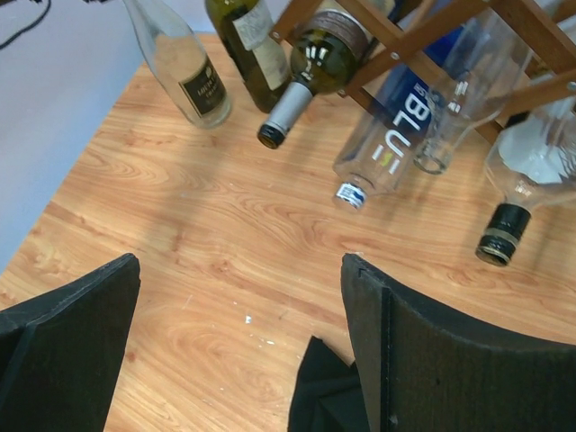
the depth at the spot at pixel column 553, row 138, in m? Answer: Approximately 0.359 metres.
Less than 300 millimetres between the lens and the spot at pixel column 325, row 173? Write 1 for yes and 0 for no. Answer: 0
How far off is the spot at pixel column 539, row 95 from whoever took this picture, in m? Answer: Approximately 0.346 metres.
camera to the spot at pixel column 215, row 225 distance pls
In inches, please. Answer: Approximately 22.0 inches.
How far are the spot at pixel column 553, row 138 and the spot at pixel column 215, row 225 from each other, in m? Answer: Approximately 0.403 metres.
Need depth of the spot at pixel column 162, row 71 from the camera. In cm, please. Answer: Approximately 52.4 centimetres.
